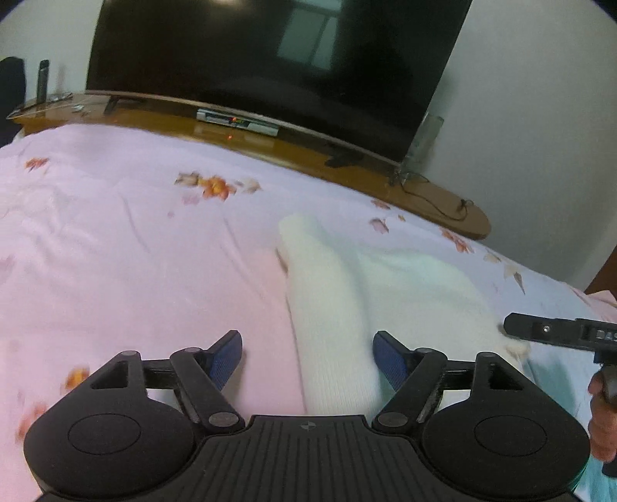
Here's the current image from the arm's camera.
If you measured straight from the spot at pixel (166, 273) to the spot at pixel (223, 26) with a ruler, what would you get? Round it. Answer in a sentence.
The straight-line distance between the spot at pixel (166, 273) and the spot at pixel (223, 26) is 83 centimetres.

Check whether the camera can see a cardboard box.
No.

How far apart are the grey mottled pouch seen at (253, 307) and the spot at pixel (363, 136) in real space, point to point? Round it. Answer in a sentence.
This photo doesn't show any grey mottled pouch.

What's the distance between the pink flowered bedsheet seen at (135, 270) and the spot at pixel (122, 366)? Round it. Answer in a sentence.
The straight-line distance between the pink flowered bedsheet seen at (135, 270) and the spot at pixel (122, 366) is 12 centimetres.

